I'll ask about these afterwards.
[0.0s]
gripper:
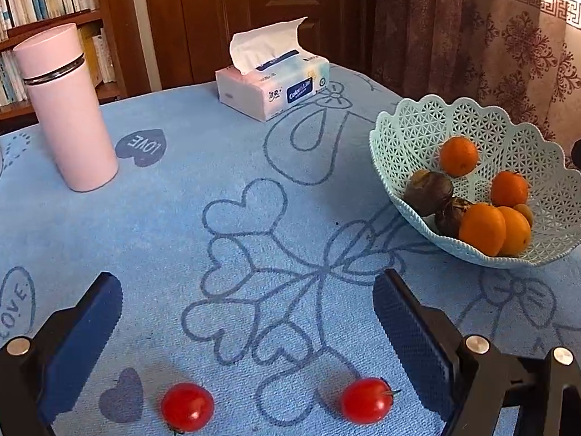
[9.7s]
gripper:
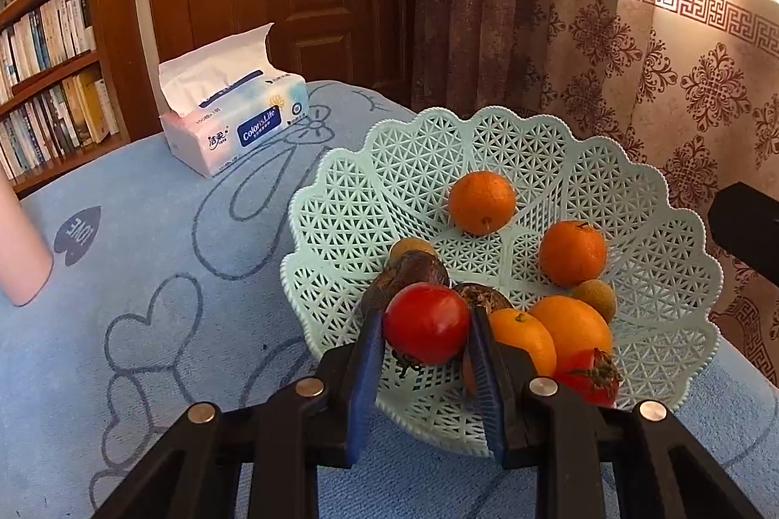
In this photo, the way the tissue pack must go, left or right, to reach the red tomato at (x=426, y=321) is right.
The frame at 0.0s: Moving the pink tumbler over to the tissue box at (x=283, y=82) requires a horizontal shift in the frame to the right.
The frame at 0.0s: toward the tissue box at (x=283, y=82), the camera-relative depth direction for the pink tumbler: farther
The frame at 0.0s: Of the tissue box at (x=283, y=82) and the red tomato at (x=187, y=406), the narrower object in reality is the red tomato.
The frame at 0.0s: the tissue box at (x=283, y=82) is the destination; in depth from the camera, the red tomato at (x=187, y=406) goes farther
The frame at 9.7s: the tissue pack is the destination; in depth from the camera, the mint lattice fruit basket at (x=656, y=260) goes farther
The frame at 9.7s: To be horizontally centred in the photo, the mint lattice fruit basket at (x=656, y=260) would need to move left.
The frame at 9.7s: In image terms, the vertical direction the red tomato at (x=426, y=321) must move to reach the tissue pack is up.
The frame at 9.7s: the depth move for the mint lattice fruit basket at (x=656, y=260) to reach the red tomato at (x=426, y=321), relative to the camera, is closer
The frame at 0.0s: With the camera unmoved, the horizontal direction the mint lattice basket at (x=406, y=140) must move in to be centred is left.
